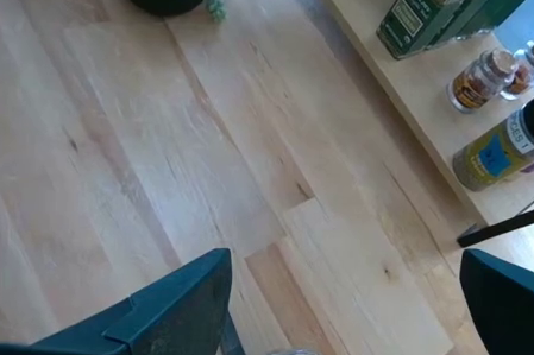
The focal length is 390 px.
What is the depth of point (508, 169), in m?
0.321
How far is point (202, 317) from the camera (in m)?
0.084
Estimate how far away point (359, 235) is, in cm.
35.5
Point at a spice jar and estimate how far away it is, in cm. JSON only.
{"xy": [477, 84], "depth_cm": 37.2}
